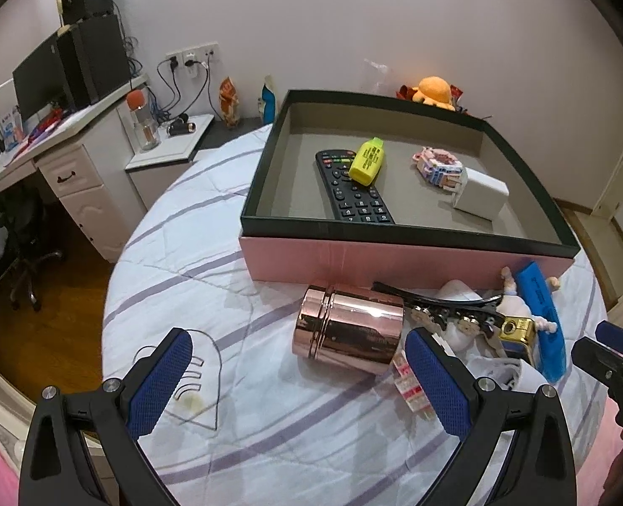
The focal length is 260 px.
Prompt: Is distance camera to the black hair clip located at (436, 304) smaller than 30 cm?
a: Yes b: No
Response: a

Prompt: How much distance separates the camera from the yellow highlighter located at (368, 159)?
a: 32 cm b: 22 cm
Response: b

Prompt: Let me know the depth of the white charger located at (481, 193).
a: 20 cm b: 14 cm c: 9 cm d: 6 cm
Response: a

Prompt: how far past the rose-gold tin located at (347, 330) is the pink brick toy located at (439, 168), depth-wise
a: 22 cm b: 11 cm
Response: b

